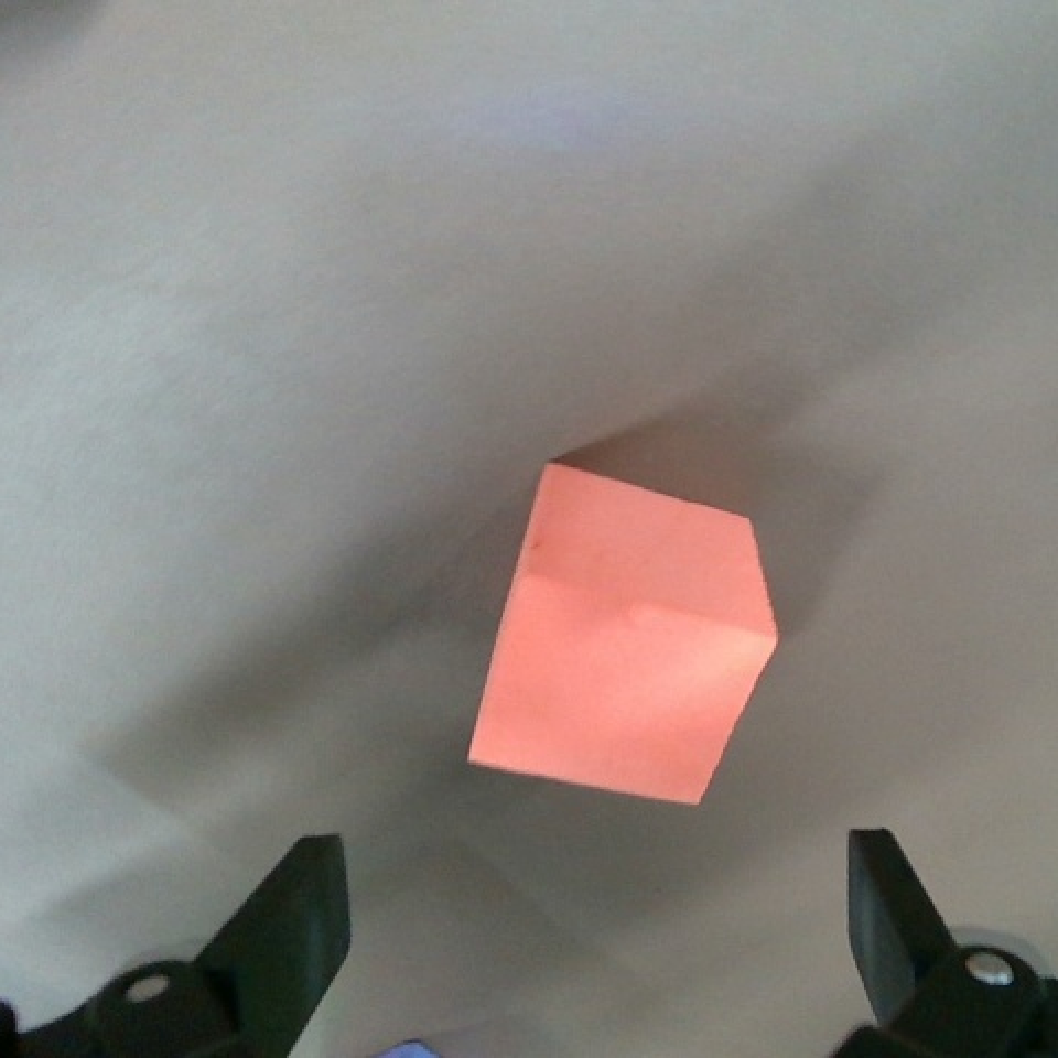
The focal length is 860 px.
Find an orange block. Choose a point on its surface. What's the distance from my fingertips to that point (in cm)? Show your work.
Where the fingertips would meet: pixel (601, 842), depth ≈ 16.4 cm
Orange block: pixel (624, 657), depth ≈ 18.3 cm
Ahead = object depth - fingertip depth = 18.3 - 16.4 = 1.9 cm
Right of the fingertips ≈ 0.4 cm
Down from the fingertips ≈ -3.3 cm
Straight-line distance = √(ahead² + right² + down²) = √(1.9² + 0.4² + (-3.3)²) = 3.8 cm
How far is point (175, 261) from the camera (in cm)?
20.4
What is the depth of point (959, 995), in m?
0.100
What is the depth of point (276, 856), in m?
0.312
